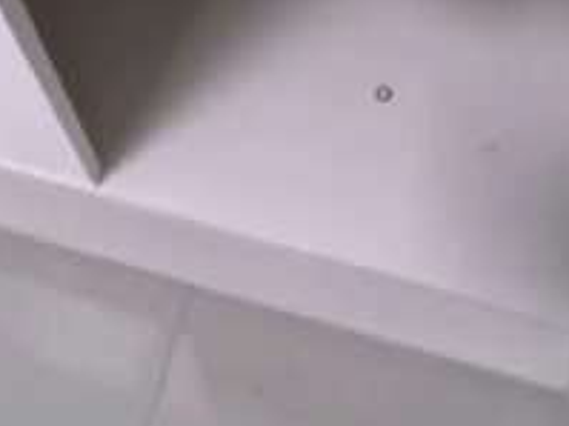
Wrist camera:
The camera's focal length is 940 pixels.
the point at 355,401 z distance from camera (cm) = 58
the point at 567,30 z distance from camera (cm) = 46
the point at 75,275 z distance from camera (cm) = 60
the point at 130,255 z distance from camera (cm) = 58
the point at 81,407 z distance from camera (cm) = 57
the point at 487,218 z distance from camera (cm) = 44
